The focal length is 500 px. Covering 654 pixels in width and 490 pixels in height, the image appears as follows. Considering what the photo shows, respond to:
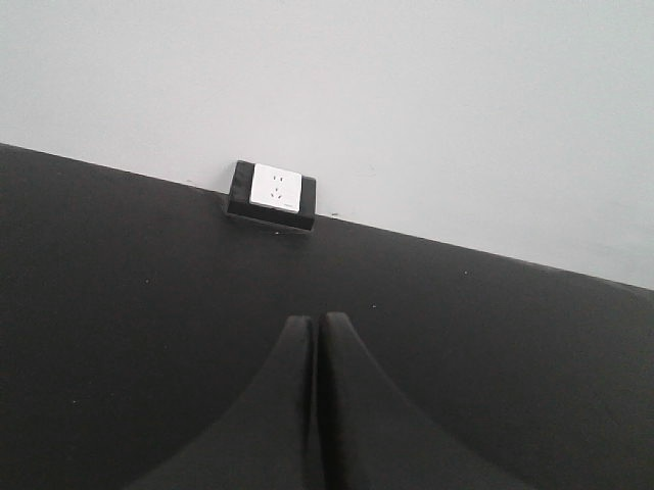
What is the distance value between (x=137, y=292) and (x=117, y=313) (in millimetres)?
46

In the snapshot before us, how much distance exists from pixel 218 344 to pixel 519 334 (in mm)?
455

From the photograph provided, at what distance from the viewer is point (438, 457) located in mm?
64

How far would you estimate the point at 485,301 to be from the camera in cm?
80.6

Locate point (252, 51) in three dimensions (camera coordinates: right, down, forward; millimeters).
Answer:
(-105, -276, 815)

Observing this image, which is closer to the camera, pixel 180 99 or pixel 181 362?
pixel 181 362

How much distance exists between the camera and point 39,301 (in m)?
0.494

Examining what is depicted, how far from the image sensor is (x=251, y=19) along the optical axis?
2.608ft

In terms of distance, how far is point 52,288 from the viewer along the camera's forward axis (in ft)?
1.702

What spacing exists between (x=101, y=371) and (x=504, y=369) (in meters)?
0.468

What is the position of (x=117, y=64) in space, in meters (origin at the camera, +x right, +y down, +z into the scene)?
(-0.317, -0.248, 0.798)

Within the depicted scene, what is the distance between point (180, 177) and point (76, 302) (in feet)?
1.350

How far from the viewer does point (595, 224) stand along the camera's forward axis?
1.046 m

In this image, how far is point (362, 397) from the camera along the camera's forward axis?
8.0 cm

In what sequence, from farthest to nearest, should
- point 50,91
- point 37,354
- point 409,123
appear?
point 409,123 > point 50,91 > point 37,354

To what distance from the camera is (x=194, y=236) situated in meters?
0.716

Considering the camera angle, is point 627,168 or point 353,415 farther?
point 627,168

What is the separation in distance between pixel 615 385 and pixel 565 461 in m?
0.236

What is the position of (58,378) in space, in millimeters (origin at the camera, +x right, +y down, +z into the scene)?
(-212, 128, 413)

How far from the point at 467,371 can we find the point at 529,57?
1.862 ft

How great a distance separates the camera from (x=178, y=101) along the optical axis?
2.735 ft

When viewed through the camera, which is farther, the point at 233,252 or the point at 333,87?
the point at 333,87

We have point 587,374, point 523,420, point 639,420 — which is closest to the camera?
point 523,420
